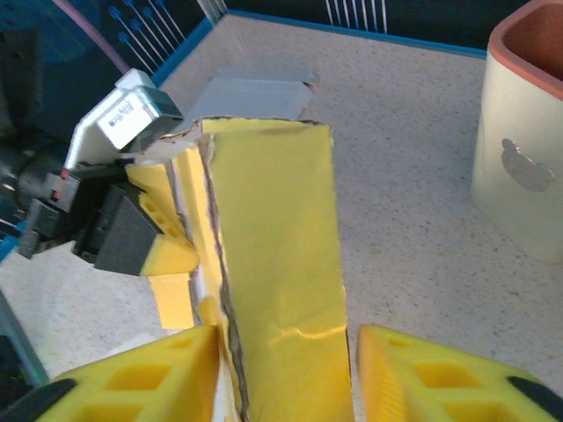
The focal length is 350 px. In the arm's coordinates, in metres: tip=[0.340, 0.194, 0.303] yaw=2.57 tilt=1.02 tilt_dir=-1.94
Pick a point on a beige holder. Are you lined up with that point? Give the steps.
Beige holder: pixel (516, 186)
Going straight down, the gripper lands at: (287, 342)
Gap right in the image ≈ 0.139 m
Gap up in the image ≈ 0.148 m
Image right, in the arm's axes = (cos(yaw), sin(yaw)) = (cos(2.57), sin(2.57)) = (-0.841, 0.541)
Image up, in the arm's axes = (-sin(yaw), cos(yaw)) = (-0.541, -0.841)
Move = gap right · image right + gap up · image up = 0.139 · (-0.841, 0.541) + 0.148 · (-0.541, -0.841) = (-0.197, -0.049) m
Target = tip + move = (0.340, 0.194) + (-0.197, -0.049) = (0.143, 0.145) m
Distance to move = √((-0.197)² + (-0.049)²) = 0.203 m
Lined up (within 0.02 m)? 0.203 ≥ 0.02, so no
